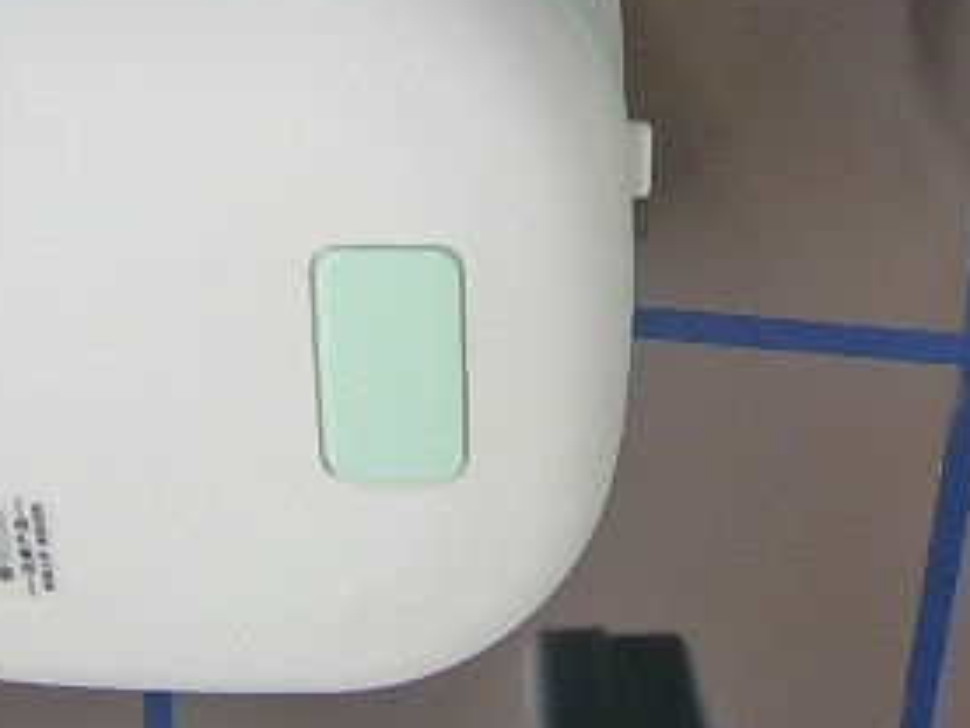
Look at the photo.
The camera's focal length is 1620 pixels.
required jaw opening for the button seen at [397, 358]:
1.0 inches
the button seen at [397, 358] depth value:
10.8 inches
